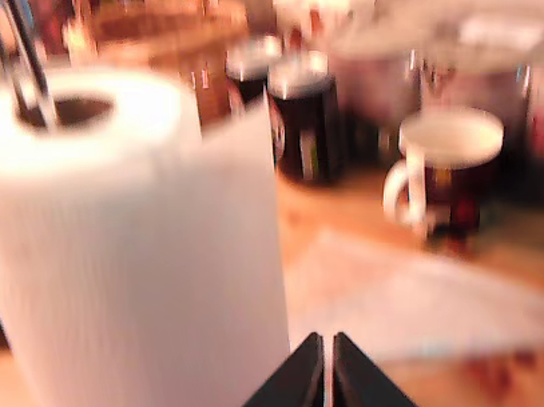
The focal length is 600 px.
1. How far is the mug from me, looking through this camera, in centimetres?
52.6
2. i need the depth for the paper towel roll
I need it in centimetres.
20.4
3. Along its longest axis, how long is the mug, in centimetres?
11.2
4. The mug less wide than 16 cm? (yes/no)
yes
